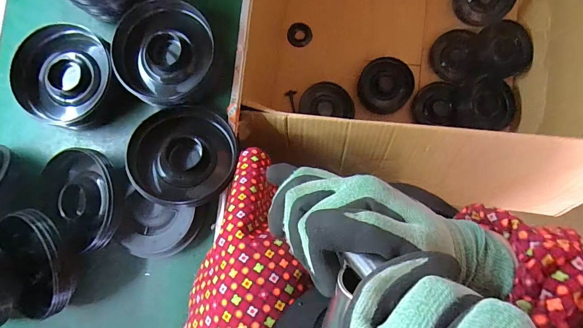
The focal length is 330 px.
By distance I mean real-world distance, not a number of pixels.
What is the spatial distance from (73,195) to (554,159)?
651 mm

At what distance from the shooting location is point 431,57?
2.661ft

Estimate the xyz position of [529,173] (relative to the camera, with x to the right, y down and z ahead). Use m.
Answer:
(0.376, 0.015, 0.521)

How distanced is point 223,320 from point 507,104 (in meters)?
0.772

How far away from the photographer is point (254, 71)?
0.814 metres

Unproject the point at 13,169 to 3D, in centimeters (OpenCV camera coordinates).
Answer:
(-32.4, 0.6, 38.4)

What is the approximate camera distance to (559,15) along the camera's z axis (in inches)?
27.85

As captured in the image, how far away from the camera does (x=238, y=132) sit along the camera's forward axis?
455 millimetres

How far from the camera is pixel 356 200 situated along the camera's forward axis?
0.662 ft

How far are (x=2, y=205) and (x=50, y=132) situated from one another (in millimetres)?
105

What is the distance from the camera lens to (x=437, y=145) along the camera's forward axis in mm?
469

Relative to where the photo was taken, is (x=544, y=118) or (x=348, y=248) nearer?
(x=348, y=248)

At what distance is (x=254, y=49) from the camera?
2.706 feet

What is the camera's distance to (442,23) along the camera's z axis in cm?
81.3

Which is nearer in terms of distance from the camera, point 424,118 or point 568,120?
point 568,120

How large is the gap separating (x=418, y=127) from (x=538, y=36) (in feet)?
1.829

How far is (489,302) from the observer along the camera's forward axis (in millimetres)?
116

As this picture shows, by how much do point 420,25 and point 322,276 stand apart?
31.88 inches

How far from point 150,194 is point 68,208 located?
0.103m

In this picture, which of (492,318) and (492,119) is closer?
(492,318)

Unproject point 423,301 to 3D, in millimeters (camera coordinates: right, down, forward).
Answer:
(50, 52, 124)

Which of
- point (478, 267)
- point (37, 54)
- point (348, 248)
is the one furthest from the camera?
point (37, 54)

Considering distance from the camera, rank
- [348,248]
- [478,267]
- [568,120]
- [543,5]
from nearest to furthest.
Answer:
1. [348,248]
2. [478,267]
3. [568,120]
4. [543,5]
